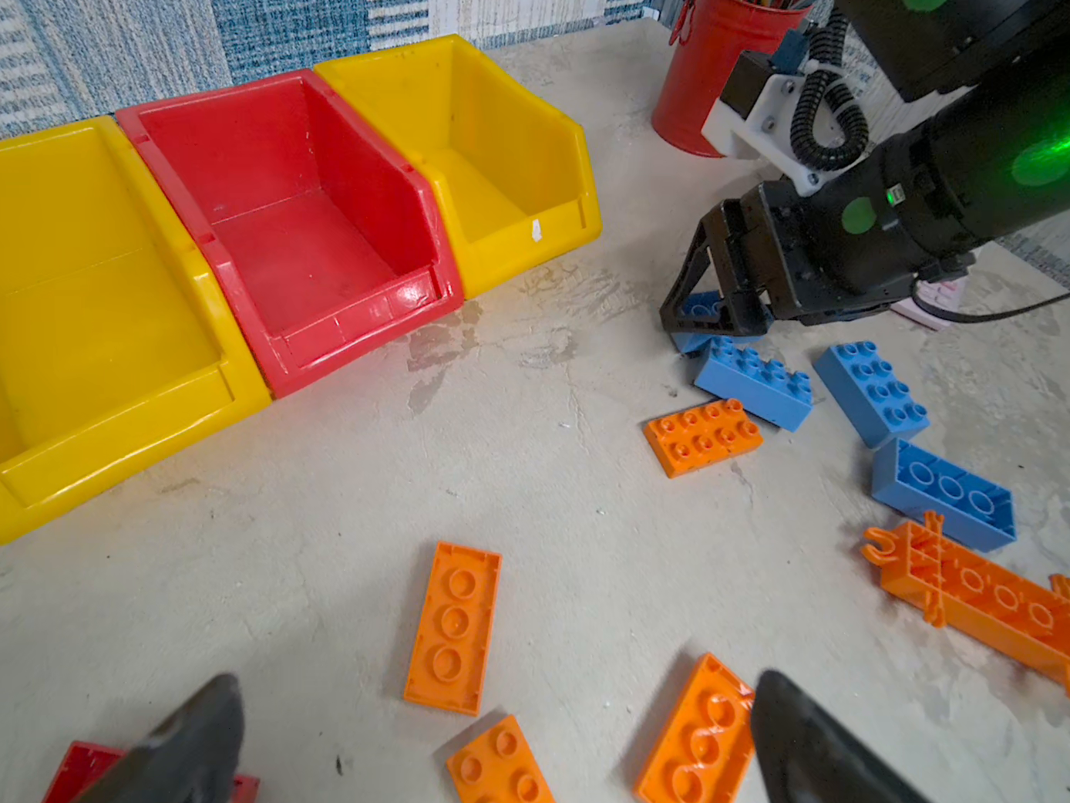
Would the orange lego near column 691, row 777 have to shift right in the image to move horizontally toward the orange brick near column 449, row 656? No.
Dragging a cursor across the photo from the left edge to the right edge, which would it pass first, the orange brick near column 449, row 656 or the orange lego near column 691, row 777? The orange brick.
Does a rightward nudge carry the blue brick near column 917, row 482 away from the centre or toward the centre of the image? Away from the centre.
